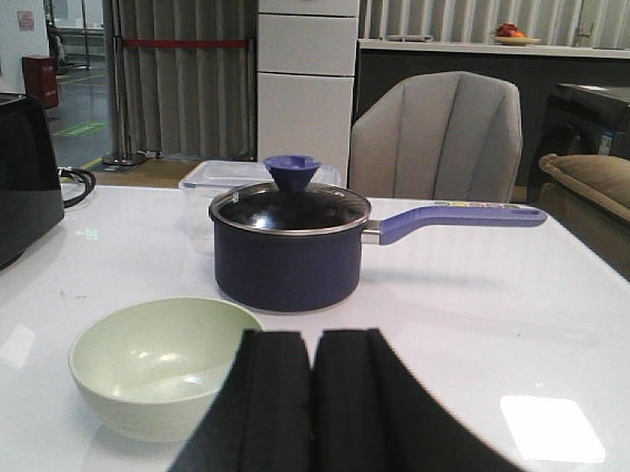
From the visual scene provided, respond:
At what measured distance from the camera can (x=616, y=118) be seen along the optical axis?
1.75m

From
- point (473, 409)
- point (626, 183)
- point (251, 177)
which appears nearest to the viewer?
point (473, 409)

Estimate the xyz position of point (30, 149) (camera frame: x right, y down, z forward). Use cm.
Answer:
(-33.5, -10.3, 63.8)

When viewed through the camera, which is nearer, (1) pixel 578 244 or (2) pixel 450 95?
(1) pixel 578 244

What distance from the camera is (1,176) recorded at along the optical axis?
587 mm

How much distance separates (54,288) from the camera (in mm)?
576

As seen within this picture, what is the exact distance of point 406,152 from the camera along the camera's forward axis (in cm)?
162.5

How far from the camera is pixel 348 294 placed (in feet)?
1.92

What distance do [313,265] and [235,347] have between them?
0.12 metres

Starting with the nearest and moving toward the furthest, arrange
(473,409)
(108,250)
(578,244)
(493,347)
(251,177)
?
1. (473,409)
2. (493,347)
3. (108,250)
4. (251,177)
5. (578,244)

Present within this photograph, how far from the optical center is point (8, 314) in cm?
52.3

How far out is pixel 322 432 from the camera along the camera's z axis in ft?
0.28

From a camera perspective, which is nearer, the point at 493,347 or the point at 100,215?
the point at 493,347

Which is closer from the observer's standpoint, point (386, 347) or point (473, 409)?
point (386, 347)

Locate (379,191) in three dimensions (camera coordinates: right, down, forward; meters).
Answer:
(0.193, -0.134, 1.627)

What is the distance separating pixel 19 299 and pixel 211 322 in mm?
235

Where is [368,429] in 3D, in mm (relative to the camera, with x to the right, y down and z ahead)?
(8, 30, 86)

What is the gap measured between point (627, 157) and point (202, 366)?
1705mm

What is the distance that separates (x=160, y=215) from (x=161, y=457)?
49.1cm

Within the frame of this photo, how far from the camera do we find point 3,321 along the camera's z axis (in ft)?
1.67

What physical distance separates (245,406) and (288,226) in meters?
0.44

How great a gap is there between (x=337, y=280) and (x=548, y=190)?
4.493 ft

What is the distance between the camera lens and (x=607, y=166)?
150.3 centimetres
